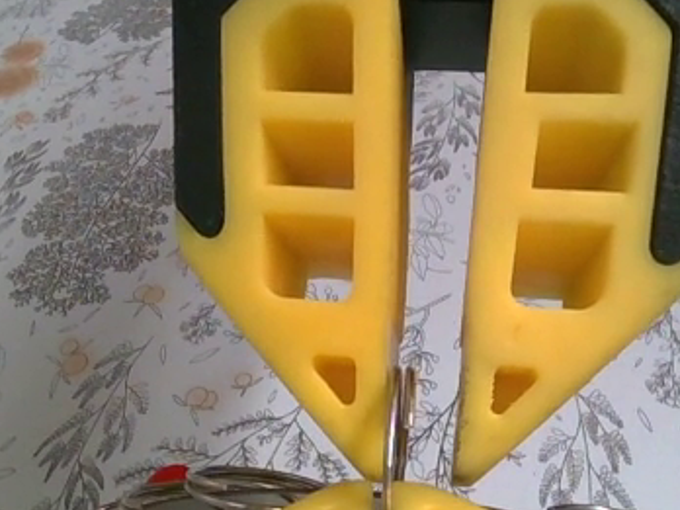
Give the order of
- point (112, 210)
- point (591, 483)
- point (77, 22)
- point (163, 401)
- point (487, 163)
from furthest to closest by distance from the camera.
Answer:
1. point (77, 22)
2. point (112, 210)
3. point (163, 401)
4. point (591, 483)
5. point (487, 163)

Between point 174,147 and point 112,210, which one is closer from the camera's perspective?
point 174,147

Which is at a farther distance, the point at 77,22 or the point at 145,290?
the point at 77,22

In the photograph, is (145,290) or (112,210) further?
(112,210)

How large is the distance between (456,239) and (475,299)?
11.56 inches

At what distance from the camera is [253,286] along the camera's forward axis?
0.090 m

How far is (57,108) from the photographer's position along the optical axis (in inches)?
19.40

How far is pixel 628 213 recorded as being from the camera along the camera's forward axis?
83 millimetres

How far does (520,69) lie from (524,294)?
0.032 metres

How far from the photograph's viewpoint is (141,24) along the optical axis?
1.875 ft

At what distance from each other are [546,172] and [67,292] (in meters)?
0.321

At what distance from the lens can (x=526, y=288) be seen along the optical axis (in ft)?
0.331

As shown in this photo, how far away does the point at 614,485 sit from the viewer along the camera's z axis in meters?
0.276

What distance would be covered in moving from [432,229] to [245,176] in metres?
0.301

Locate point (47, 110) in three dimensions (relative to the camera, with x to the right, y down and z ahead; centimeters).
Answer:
(-18.7, -9.3, 49.2)

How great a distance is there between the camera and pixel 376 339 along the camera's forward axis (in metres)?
0.088

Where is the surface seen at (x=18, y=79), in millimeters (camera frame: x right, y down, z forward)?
(-220, -120, 524)

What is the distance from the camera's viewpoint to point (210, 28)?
0.290 ft

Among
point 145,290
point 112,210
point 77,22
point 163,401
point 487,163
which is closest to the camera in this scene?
point 487,163

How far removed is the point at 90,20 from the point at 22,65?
0.237 ft

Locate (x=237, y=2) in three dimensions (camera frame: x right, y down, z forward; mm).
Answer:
(-12, -29, 88)

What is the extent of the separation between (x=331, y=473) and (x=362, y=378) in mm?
212

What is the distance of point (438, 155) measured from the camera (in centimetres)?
42.8
